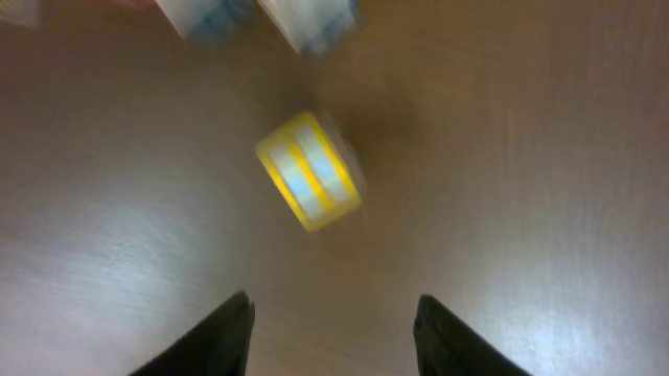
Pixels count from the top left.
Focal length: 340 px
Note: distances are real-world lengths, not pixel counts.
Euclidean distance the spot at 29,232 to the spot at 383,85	25.5 cm
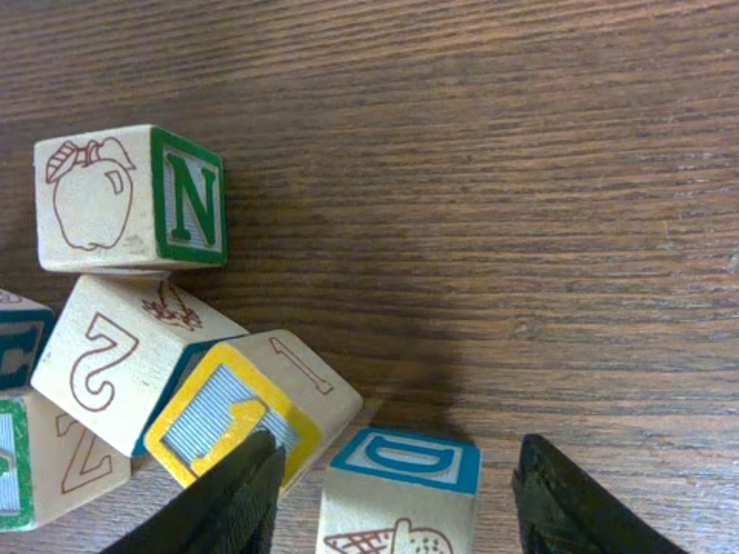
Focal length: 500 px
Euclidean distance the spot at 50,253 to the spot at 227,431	5.8 cm
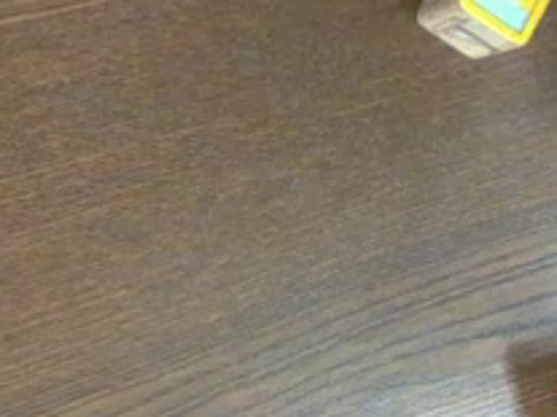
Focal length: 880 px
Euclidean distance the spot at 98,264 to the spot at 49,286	1.9 cm
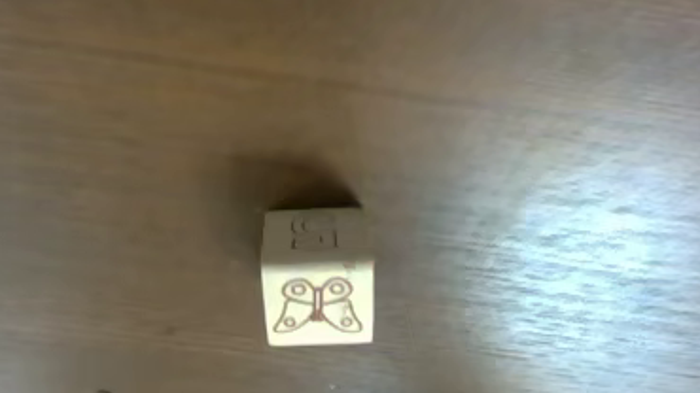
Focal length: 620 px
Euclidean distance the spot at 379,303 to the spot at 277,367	4.5 cm
